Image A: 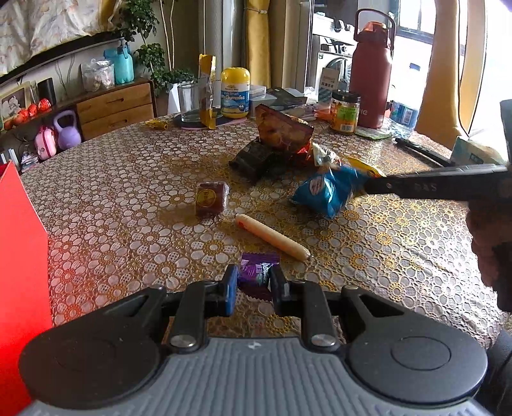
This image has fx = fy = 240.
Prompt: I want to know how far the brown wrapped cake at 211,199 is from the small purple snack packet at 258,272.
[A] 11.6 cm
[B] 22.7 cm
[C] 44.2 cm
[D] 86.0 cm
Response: [A] 11.6 cm

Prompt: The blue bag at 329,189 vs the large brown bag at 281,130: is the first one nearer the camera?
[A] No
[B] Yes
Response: [B] Yes

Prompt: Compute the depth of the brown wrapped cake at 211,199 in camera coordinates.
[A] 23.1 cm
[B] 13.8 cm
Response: [A] 23.1 cm

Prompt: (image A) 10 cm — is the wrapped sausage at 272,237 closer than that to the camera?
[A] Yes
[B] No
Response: [B] No

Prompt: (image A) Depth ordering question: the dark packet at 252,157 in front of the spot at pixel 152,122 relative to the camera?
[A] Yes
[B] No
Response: [A] Yes

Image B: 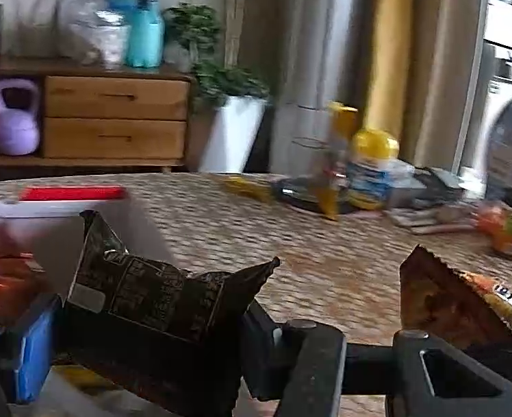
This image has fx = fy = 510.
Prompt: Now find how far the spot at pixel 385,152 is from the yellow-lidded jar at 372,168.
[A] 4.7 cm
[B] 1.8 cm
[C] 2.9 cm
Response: [C] 2.9 cm

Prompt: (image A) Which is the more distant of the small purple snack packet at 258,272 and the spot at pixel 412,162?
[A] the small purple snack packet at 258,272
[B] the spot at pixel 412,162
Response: [B] the spot at pixel 412,162

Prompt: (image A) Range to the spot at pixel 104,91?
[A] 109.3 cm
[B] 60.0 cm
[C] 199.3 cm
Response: [A] 109.3 cm

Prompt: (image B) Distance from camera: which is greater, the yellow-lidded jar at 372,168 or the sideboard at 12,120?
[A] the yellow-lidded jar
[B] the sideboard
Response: [B] the sideboard

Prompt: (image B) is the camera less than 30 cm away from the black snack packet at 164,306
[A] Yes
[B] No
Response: [A] Yes

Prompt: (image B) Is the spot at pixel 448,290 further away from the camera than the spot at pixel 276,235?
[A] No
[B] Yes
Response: [A] No

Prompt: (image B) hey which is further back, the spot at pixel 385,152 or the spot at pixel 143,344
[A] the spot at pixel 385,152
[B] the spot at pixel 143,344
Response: [A] the spot at pixel 385,152

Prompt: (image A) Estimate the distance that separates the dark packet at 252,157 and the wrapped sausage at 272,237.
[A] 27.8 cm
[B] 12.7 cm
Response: [B] 12.7 cm

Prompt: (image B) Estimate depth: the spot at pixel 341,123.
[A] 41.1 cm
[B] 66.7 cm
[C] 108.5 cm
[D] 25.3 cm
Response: [B] 66.7 cm

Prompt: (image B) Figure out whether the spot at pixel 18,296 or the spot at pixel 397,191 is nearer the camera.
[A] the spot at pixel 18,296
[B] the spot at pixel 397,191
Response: [A] the spot at pixel 18,296

